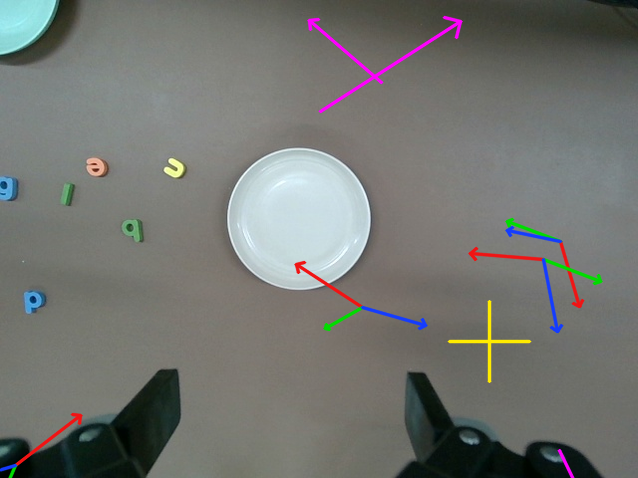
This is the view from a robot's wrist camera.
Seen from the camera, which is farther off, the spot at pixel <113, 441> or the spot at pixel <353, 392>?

spot at pixel <353, 392>

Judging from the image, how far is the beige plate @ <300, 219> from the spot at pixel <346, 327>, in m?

0.179

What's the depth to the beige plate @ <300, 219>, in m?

0.555

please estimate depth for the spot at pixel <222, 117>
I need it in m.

0.538

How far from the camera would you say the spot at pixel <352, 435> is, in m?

0.616

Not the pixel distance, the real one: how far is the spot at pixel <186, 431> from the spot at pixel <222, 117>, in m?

0.490

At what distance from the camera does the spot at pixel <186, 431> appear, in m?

0.613

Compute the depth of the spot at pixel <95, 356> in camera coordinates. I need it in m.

0.591

